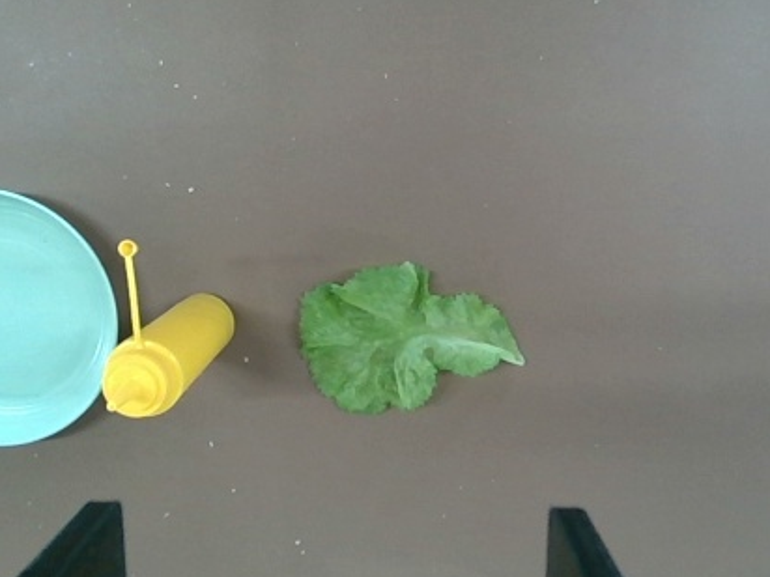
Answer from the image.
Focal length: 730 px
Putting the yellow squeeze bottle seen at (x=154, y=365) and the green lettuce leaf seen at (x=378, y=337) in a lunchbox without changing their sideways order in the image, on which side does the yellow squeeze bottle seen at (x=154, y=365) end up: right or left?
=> Left
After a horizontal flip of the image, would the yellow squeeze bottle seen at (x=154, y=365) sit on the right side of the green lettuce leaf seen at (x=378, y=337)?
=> Yes
